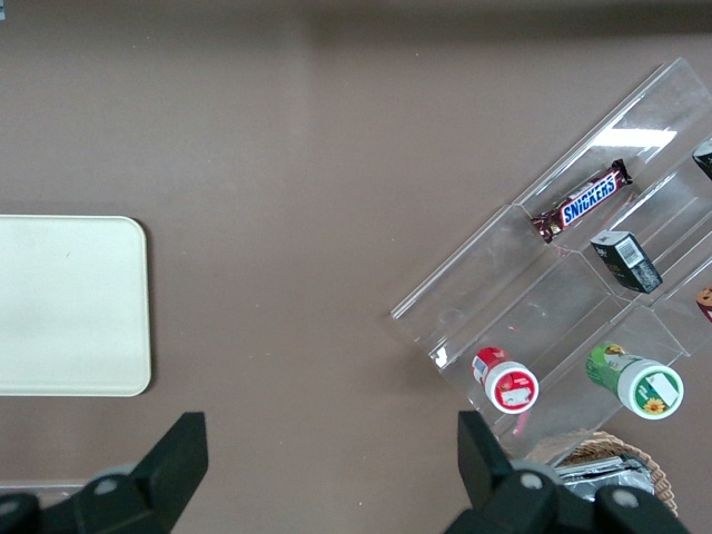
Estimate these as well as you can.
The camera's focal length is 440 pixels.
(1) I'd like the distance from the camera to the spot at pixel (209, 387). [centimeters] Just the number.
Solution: 62.9
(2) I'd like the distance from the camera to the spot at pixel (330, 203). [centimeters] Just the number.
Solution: 60.7
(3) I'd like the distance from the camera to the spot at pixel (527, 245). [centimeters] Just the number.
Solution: 60.9
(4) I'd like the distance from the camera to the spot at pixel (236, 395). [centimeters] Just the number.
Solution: 63.0
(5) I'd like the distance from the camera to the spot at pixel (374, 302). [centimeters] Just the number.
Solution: 61.8
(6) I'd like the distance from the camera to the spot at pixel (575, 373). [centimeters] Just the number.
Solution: 60.0
